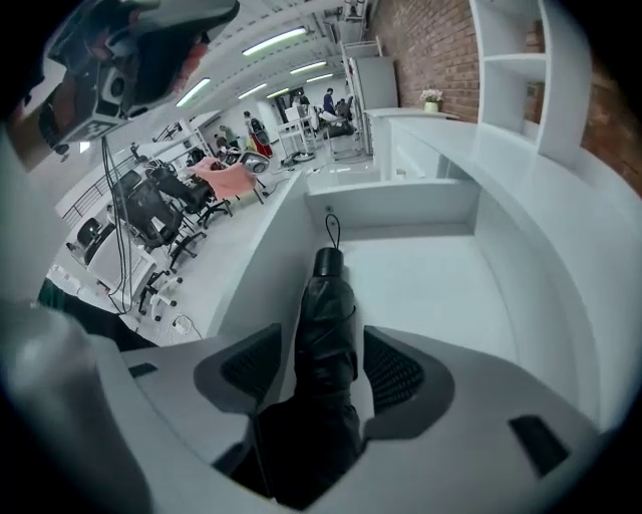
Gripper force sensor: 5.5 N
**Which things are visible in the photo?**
A folded black umbrella, gripper jaws, a white counter with shelves, office chairs, a pink chair, a small potted plant, a brick wall and some people are visible.

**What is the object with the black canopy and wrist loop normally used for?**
Keeping off the rain

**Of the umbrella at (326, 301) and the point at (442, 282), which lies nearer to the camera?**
The umbrella

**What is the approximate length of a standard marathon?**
About 42.2 kilometres

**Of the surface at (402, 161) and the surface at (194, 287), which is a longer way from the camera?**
The surface at (194, 287)

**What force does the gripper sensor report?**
5.5 N

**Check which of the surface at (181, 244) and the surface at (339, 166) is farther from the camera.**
The surface at (339, 166)

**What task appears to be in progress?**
Gripping a folded umbrella

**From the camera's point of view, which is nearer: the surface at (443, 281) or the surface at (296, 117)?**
The surface at (443, 281)

